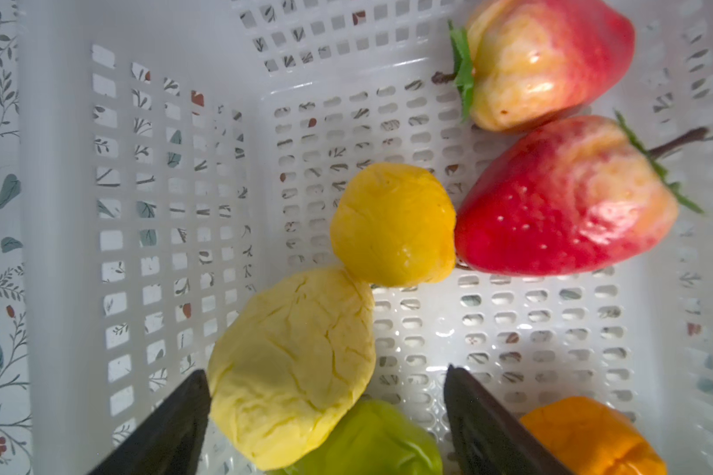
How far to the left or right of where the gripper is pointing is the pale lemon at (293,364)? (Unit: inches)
left: 0.4
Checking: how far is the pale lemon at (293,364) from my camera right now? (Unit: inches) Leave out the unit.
4.1
